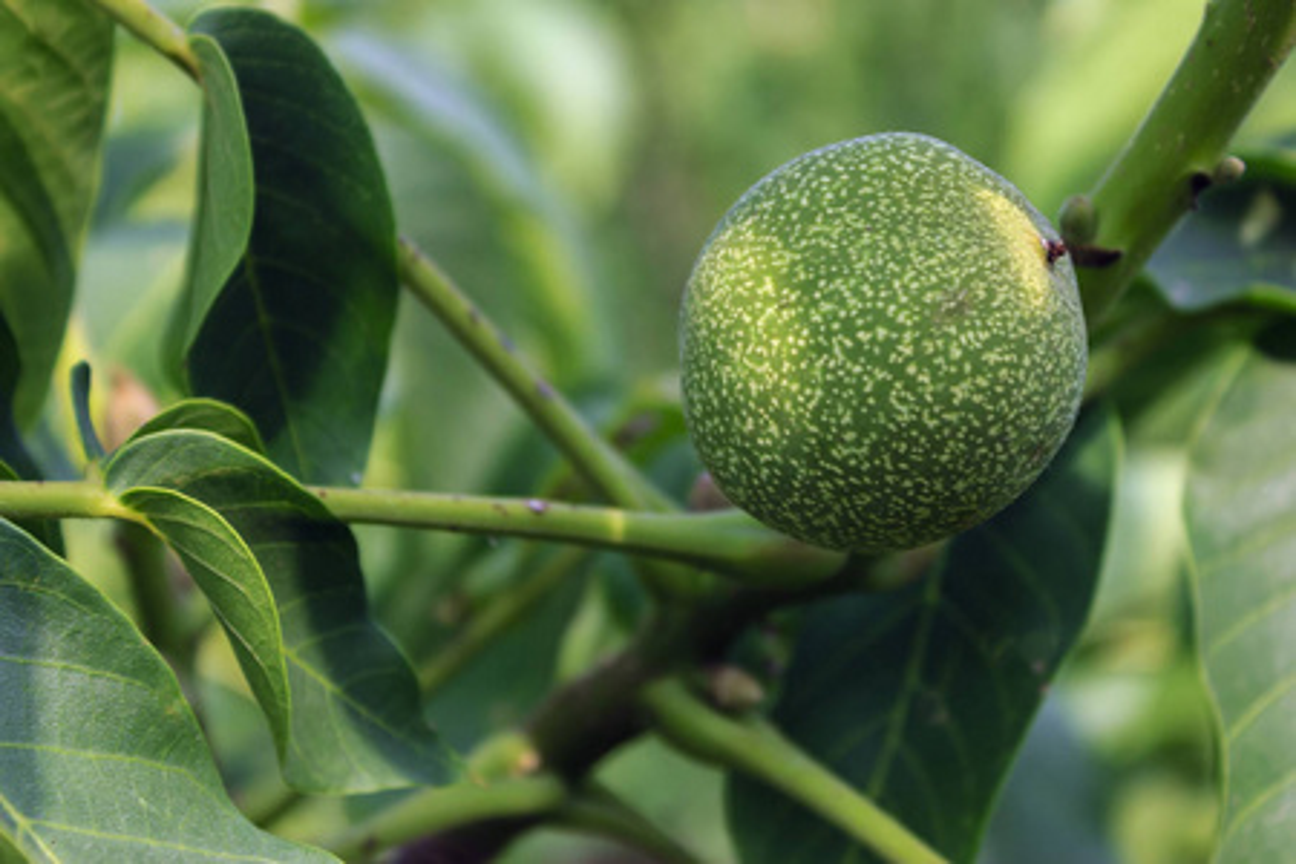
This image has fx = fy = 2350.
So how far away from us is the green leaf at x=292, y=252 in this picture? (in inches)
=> 11.6
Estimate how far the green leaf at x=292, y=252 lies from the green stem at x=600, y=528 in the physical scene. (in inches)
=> 2.2
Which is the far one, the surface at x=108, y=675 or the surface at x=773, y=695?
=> surface at x=773, y=695
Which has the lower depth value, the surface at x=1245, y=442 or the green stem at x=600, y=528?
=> green stem at x=600, y=528
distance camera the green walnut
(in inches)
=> 9.5
